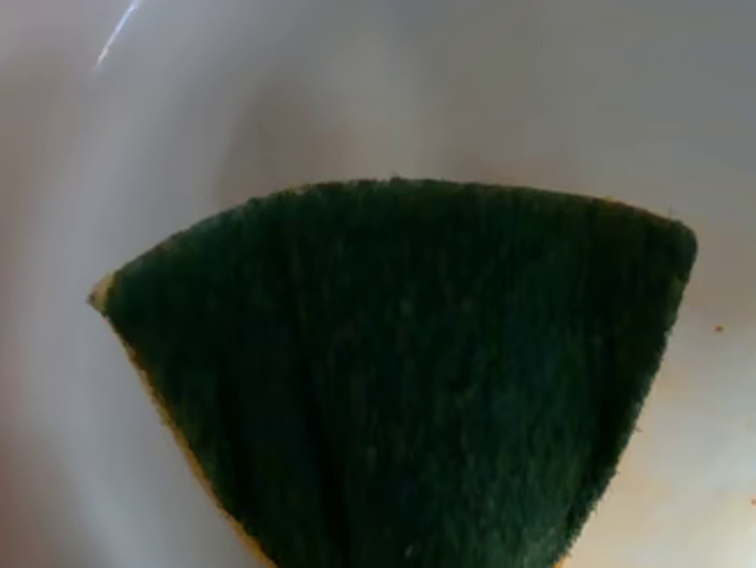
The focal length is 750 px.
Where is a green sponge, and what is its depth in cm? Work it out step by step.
Pixel: (403, 412)
Edges: (257, 545), (686, 228)
Apparent size = sqrt((686 - 257)^2 + (545 - 228)^2) = 533 px
Actual size ≈ 4.8 cm
Depth = focal length * actual size / apparent size = 750 * 4.8 / 533 = 6.8 cm
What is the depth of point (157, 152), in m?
0.10
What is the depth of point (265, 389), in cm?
6.4
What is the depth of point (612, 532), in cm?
10.2
